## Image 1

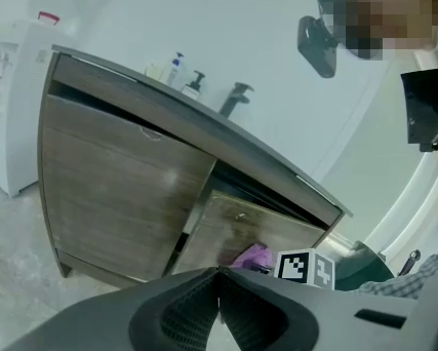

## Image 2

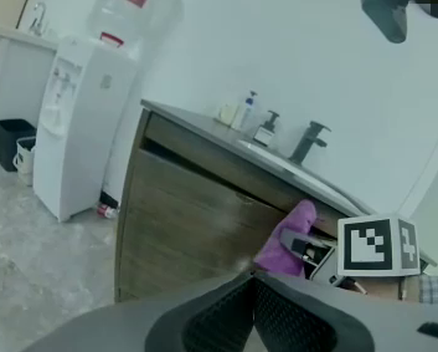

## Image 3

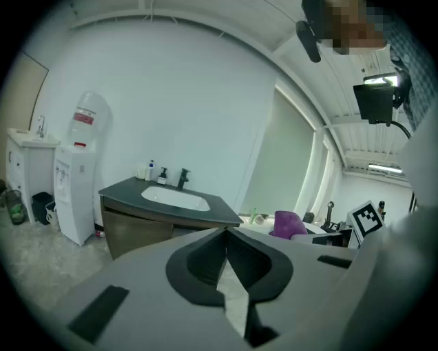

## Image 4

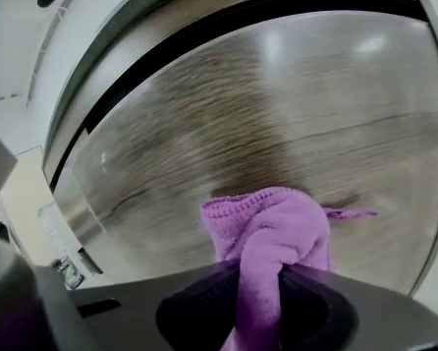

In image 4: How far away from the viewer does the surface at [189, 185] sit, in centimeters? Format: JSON {"answer_cm": 10}
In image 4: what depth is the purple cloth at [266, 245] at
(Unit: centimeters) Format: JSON {"answer_cm": 8}
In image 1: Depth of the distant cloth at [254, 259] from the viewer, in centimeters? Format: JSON {"answer_cm": 34}
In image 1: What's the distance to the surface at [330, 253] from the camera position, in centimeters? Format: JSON {"answer_cm": 118}
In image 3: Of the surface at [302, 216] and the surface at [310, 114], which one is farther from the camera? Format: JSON {"answer": "surface at [302, 216]"}
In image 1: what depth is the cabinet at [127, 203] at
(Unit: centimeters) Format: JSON {"answer_cm": 30}
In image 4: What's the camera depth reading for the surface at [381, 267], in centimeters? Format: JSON {"answer_cm": 7}
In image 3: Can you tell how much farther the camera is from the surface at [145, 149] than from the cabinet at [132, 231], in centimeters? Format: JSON {"answer_cm": 36}
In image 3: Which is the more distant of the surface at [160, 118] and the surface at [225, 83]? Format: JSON {"answer": "surface at [225, 83]"}
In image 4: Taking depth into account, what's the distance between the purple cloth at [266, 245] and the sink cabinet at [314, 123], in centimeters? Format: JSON {"answer_cm": 8}
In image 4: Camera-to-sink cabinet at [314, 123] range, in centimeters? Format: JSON {"answer_cm": 7}
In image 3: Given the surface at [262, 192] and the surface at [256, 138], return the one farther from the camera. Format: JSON {"answer": "surface at [262, 192]"}
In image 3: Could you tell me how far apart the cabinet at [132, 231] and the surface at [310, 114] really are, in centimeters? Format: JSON {"answer_cm": 298}
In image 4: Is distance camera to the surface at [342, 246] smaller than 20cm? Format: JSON {"answer": true}
